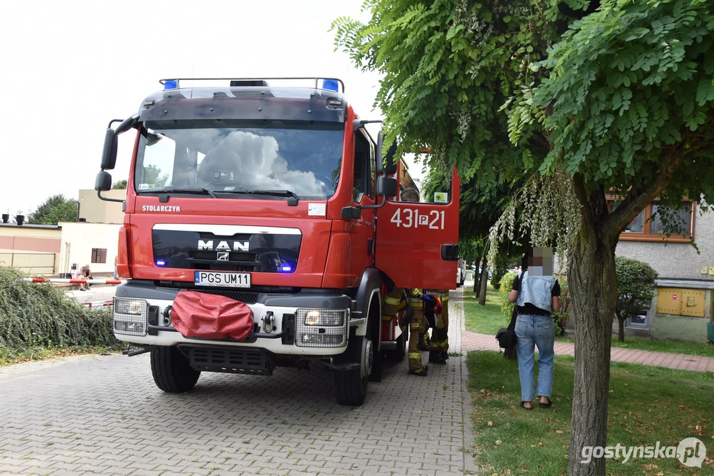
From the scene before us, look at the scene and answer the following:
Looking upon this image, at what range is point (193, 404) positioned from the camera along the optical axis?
6.29m

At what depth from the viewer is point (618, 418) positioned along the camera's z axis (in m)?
6.15

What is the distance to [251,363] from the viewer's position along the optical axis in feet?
17.8

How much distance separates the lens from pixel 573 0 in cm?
379

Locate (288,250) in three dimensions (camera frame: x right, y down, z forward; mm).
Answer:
(-643, 122, 5406)

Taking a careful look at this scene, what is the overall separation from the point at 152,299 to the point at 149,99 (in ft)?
6.91

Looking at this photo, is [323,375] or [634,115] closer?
[634,115]

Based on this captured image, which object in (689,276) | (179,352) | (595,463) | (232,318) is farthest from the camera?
(689,276)

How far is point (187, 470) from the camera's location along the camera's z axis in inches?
170

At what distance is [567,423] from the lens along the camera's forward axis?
588 cm

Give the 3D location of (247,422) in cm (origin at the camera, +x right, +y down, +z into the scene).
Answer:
(-110, 184, 571)

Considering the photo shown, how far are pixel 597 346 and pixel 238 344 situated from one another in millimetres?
3057

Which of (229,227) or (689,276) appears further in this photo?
(689,276)

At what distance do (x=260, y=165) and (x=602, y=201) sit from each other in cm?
314

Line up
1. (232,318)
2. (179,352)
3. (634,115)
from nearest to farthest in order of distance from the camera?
(634,115), (232,318), (179,352)

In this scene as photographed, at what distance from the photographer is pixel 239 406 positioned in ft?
20.6

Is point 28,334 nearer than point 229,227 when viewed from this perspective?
No

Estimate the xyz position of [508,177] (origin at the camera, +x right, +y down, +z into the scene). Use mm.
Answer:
(1345, -538, 5086)

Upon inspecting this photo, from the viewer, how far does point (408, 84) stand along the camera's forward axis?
4.25 metres

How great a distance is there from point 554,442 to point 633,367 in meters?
5.59

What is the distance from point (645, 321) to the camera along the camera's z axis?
14258 millimetres

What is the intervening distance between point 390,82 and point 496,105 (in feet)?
2.85

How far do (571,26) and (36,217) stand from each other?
8436cm
